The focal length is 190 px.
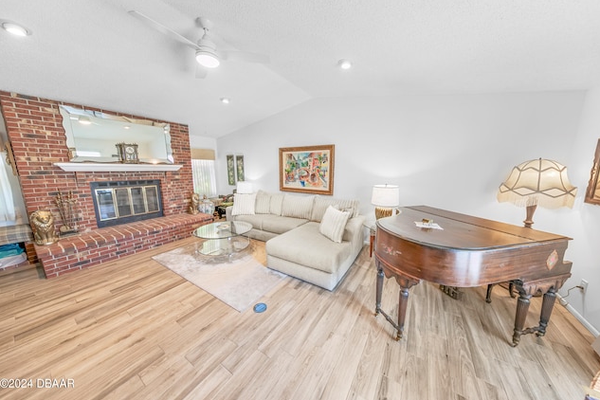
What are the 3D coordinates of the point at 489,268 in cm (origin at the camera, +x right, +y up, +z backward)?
(120, -43, -122)

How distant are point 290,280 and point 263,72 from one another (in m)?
2.71

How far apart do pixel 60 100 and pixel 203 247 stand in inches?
111

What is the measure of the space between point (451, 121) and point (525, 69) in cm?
82

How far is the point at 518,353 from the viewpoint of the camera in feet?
4.80

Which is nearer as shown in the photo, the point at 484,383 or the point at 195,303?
the point at 484,383

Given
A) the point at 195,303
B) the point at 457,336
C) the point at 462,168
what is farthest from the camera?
the point at 462,168

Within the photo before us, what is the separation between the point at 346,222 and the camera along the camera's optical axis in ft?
8.44

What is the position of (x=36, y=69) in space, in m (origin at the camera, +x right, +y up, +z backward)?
(-2.80, 1.38, -2.09)

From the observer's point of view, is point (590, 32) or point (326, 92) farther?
point (326, 92)

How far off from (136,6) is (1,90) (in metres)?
2.40

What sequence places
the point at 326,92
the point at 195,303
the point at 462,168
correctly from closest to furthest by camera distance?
the point at 195,303
the point at 462,168
the point at 326,92

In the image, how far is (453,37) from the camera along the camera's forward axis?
1491mm

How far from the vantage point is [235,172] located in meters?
5.02

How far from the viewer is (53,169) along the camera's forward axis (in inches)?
108

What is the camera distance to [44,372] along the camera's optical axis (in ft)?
4.42

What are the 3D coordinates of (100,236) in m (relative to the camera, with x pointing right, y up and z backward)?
(-2.96, -0.54, -2.92)

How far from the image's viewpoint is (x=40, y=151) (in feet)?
8.64

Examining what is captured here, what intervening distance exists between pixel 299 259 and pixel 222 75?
254cm

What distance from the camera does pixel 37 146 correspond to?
8.56 ft

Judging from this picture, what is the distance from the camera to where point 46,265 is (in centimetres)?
241

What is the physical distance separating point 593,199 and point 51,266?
5.80 metres

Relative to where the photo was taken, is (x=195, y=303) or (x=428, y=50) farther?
(x=195, y=303)
